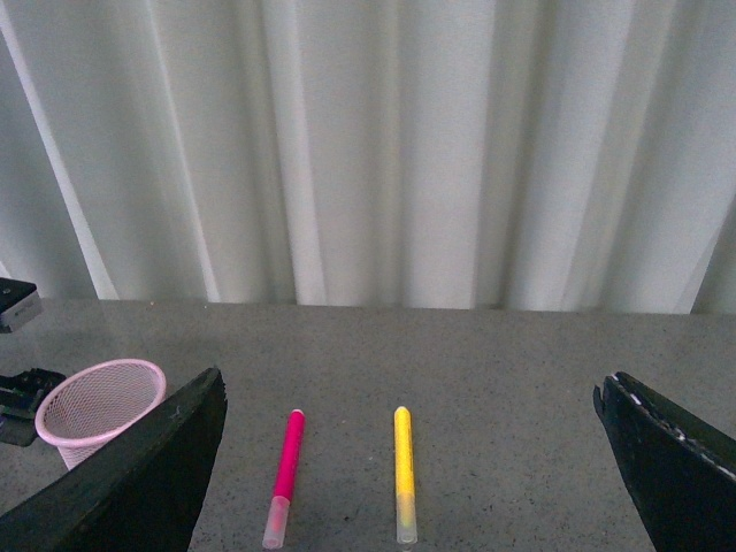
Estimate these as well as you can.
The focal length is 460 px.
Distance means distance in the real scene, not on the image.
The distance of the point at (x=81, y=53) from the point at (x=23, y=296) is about 29.8 centimetres.
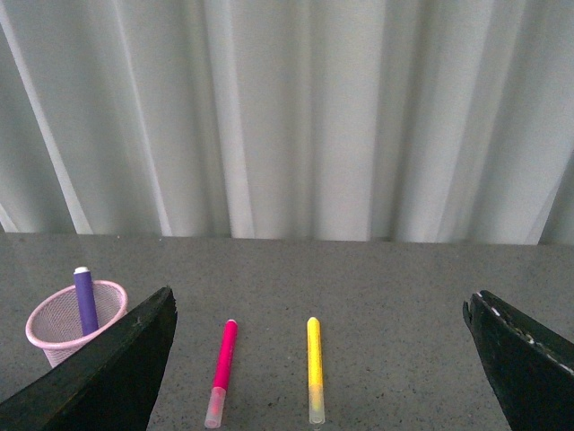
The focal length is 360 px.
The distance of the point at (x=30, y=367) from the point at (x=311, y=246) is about 42.2 centimetres.
